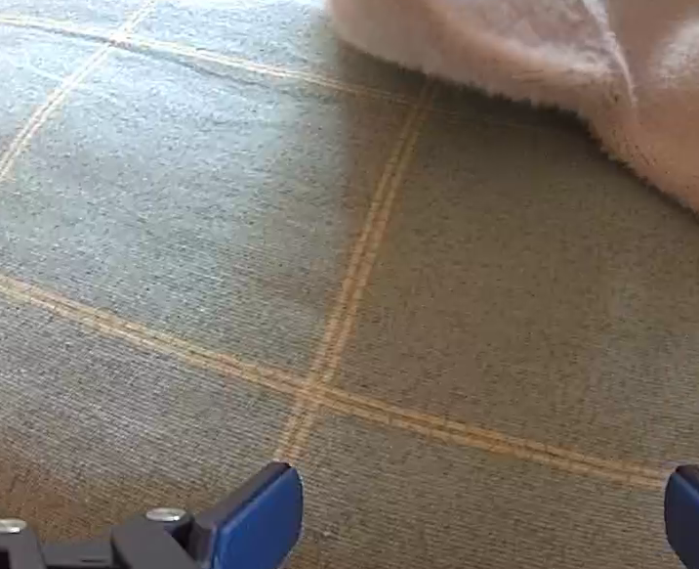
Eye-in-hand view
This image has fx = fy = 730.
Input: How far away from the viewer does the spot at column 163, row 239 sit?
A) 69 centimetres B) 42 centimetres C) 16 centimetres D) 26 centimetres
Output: D
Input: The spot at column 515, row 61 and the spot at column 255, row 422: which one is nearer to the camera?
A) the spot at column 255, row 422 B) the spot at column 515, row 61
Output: A
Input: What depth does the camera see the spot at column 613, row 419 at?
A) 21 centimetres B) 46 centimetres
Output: A
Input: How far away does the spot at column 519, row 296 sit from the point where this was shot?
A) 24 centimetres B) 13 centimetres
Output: A
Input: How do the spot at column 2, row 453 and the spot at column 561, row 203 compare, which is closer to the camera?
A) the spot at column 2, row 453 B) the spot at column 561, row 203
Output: A
